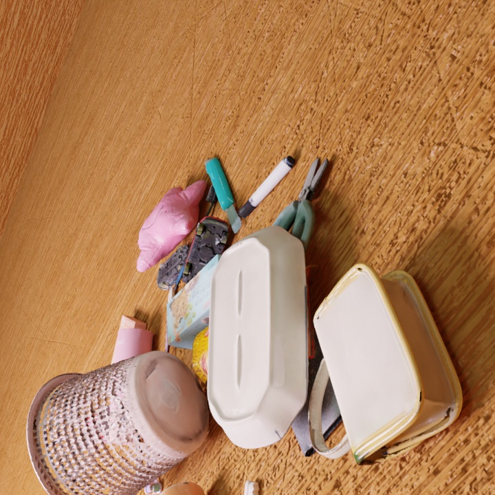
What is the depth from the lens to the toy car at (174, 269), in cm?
110.2
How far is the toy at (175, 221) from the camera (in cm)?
112.1
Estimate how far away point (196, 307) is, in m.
0.926
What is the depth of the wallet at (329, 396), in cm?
70.3
